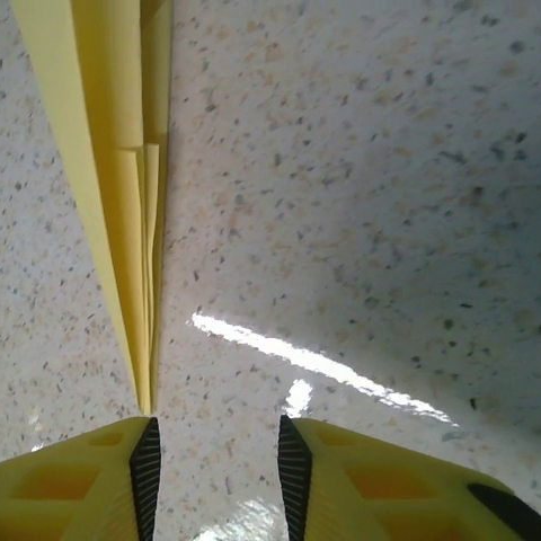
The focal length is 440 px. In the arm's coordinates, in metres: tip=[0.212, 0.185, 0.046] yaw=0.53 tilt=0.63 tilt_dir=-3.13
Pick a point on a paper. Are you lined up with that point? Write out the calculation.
Paper: pixel (100, 53)
Going straight down, the gripper lands at: (295, 375)
Offset right in the picture ≈ -0.052 m
Offset up in the picture ≈ 0.092 m
Picture right, in the arm's axes = (cos(yaw), sin(yaw)) = (cos(0.53), sin(0.53)) = (0.863, 0.506)
Picture up, in the arm's axes = (-sin(yaw), cos(yaw)) = (-0.506, 0.863)
Move = offset right × picture right + offset up × picture up = -0.052 × (0.863, 0.506) + 0.092 × (-0.506, 0.863) = (-0.091, 0.053) m
Target = tip + move = (0.212, 0.185) + (-0.091, 0.053) = (0.121, 0.238) m
Distance to move = √((-0.091)² + 0.053²) = 0.105 m
Lined up (within 0.02 m)? 0.105 ≥ 0.02, so no
